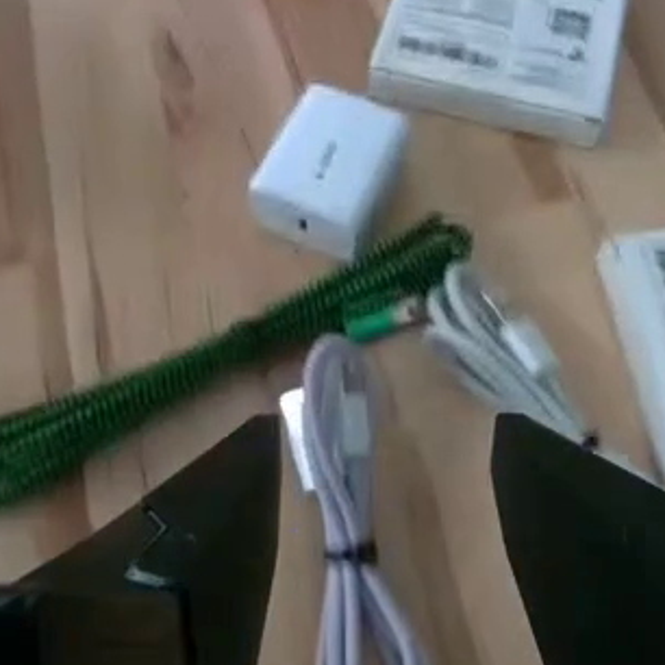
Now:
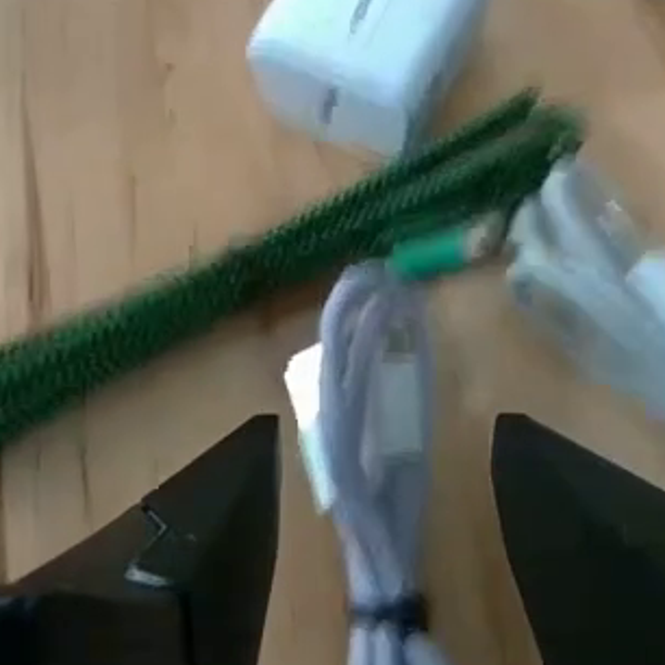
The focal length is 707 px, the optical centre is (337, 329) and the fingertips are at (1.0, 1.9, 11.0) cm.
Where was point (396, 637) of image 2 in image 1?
[356, 572]
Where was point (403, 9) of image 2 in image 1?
[351, 164]
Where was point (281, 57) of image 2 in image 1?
[271, 196]
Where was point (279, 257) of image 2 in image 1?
[274, 326]
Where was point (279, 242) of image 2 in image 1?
[274, 316]
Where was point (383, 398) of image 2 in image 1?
[344, 421]
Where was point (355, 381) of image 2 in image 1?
[327, 409]
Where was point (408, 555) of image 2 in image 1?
[363, 516]
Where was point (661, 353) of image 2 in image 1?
[524, 385]
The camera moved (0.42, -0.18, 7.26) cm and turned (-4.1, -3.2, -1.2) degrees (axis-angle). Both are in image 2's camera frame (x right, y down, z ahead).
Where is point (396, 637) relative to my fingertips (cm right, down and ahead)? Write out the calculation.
Same point in image 1: (356, 572)
Lens distortion: small
With the camera's turn undone = (356, 572) rotated by (4.1, 3.2, 1.2) degrees = (390, 518)
Shift in y = 518 - 637 = -119 px
Pixels from centre = 518 - 329 = 189 px
Depth = (focal length * move down - pixels from centre * move ahead) / shift = (707 * (-0.18) - 189 * 7.26) / (-119) = (-127.26 - 1372.14) / (-119) = -1499.4 / (-119) = 12.6 cm
Right of the camera = (x - centre x) * depth / focal length = (396 - 337) * 12.6 / 707 = 1.1 cm
Down from the camera = (y - centre y) * depth / focal length = (637 - 329) * 12.6 / 707 = 5.5 cm
Offset = (right, down, depth) - fingertips = (1.1, 5.5, 12.6) - (1.0, 1.9, 11.0) = (0.1, 3.6, 1.6) cm
Between the fingers? no
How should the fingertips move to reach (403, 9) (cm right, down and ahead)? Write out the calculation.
Same point in image 1: (351, 164)
Lens distortion: small
With the camera's turn undone = (351, 164) rotated by (4.1, 3.2, 1.2) degrees = (395, 110)
Shift in y = 110 - 9 = 101 px
Pixels from centre = 110 - 329 = -219 px
Depth = (focal length * move down - pixels from centre * move ahead) / shift = (707 * (-0.18) - (-219) * 7.26) / 101 = (-127.26 - (-1589.94)) / 101 = 1462.68 / 101 = 14.5 cm
Right of the camera = (x - centre x) * depth / focal length = (403 - 337) * 14.5 / 707 = 1.4 cm
Down from the camera = (y - centre y) * depth / focal length = (9 - 329) * 14.5 / 707 = -6.6 cm
Offset = (right, down, depth) - fingertips = (1.4, -6.6, 14.5) - (1.0, 1.9, 11.0) = (0.4, -8.5, 3.5) cm
Between the fingers? no
